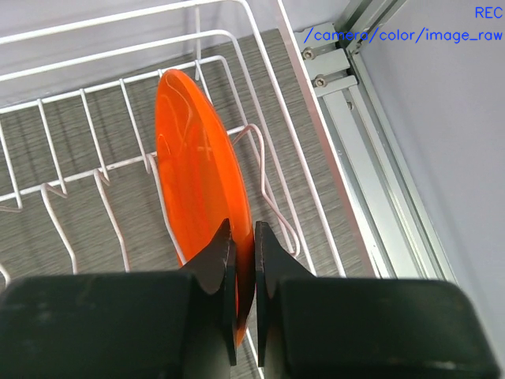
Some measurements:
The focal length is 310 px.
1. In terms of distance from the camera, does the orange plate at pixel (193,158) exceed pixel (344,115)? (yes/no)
no
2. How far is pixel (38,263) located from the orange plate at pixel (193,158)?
roughly 151 mm
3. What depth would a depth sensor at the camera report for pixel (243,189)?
roughly 112 mm
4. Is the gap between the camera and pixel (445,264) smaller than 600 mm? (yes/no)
yes
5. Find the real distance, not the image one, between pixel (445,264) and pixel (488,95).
roughly 165 mm
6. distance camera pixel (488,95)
roughly 222 mm
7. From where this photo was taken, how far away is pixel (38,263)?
roughly 226 mm
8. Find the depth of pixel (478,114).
roughly 234 mm
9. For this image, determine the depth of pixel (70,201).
roughly 234 mm
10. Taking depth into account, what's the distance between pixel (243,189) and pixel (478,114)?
roughly 222 mm
